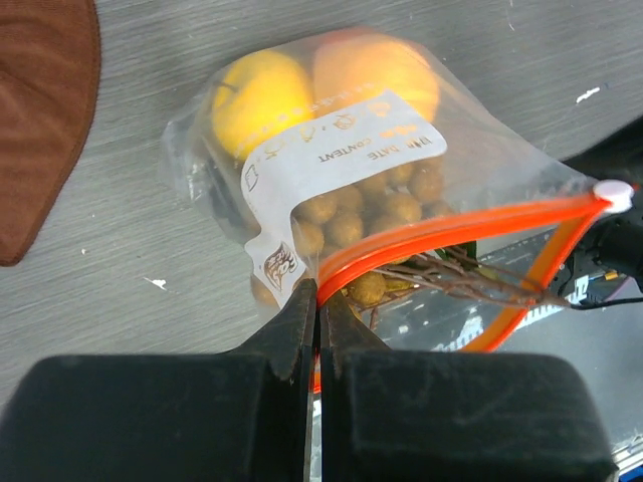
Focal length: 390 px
Is the point at (90, 43) less than 0.2 m from the camera? nope
Can you tell me whether the point at (182, 269) or the point at (448, 439) is closer to the camera? the point at (448, 439)
The point at (115, 241) vs the point at (604, 377), which is nearer the lens? the point at (115, 241)
Does the point at (497, 62) sit beyond the 0.9 m mark from the camera? nope
Quick sanity check: the point at (620, 67) more than 1 m out from the camera? nope
